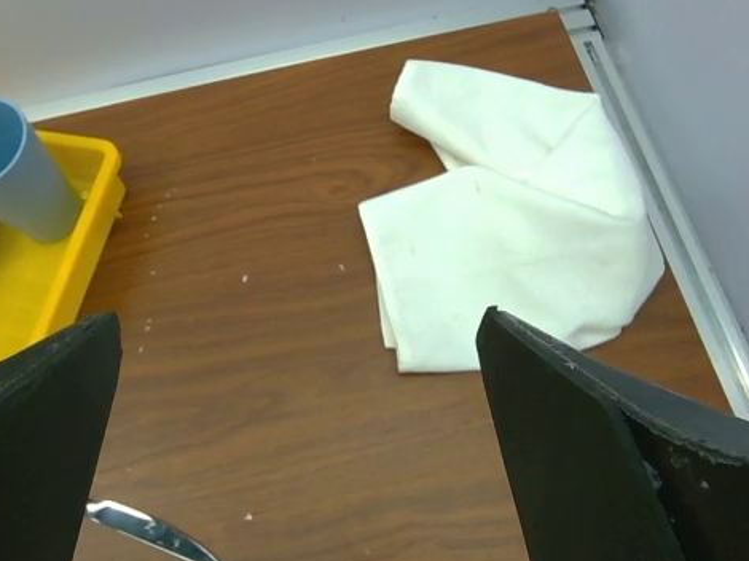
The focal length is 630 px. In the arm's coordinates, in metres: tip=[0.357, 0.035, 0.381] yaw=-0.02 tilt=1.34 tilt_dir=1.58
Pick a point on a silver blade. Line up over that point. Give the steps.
Silver blade: at (118, 517)
Where the gripper would land: (369, 486)
Error right in the picture ≈ -0.196 m
Error up in the picture ≈ -0.020 m
Picture right, in the arm's axes = (cos(yaw), sin(yaw)) = (cos(-0.02), sin(-0.02)) = (1.000, -0.020)
Picture up, in the arm's axes = (-sin(yaw), cos(yaw)) = (0.020, 1.000)
Move = error right × picture right + error up × picture up = -0.196 × (1.000, -0.020) + (-0.020) × (0.020, 1.000) = (-0.196, -0.016) m
Target = tip + move = (0.357, 0.035) + (-0.196, -0.016) = (0.161, 0.019) m
Length of the move = √((-0.196)² + (-0.016)²) = 0.197 m
Lined up before the move (within 0.02 m)? 0.197 ≥ 0.02, so no
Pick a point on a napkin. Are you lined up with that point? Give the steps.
Napkin: at (533, 227)
Where the gripper would land: (369, 486)
Error right in the picture ≈ 0.139 m
Error up in the picture ≈ 0.185 m
Picture right, in the arm's axes = (cos(yaw), sin(yaw)) = (cos(-0.02), sin(-0.02)) = (1.000, -0.020)
Picture up, in the arm's axes = (-sin(yaw), cos(yaw)) = (0.020, 1.000)
Move = error right × picture right + error up × picture up = 0.139 × (1.000, -0.020) + 0.185 × (0.020, 1.000) = (0.143, 0.182) m
Target = tip + move = (0.357, 0.035) + (0.143, 0.182) = (0.500, 0.217) m
Length of the move = √(0.143² + 0.182²) = 0.231 m
Lined up (within 0.02 m)? 0.231 ≥ 0.02, so no
